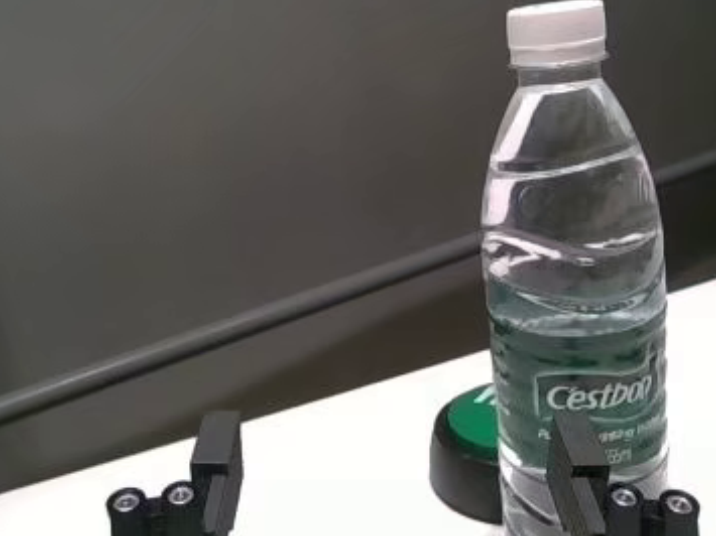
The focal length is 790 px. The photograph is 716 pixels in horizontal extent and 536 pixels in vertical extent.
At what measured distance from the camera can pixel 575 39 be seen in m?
0.249

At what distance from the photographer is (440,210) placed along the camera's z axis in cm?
104.6

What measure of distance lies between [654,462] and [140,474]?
0.903 feet

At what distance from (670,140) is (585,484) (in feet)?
3.946

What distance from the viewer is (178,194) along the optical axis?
0.866 m

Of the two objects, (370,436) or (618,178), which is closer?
(618,178)

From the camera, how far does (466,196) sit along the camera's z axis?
1.062 m

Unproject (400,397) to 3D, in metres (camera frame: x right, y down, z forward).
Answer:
(0.026, 0.079, 0.488)

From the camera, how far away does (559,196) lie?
0.842ft

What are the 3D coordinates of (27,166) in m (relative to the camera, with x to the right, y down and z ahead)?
(-0.330, -0.102, 0.782)

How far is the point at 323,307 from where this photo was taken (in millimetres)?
769

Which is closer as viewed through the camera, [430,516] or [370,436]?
[430,516]

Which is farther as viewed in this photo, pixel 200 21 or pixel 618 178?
pixel 200 21

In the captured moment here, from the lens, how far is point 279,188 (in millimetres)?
924

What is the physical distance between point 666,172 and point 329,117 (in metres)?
0.434

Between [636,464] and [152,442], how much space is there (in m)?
0.743

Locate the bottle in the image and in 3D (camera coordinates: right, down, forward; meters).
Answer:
[579,323], at (0.073, 0.018, 0.263)

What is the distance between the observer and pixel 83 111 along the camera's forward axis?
0.796 m
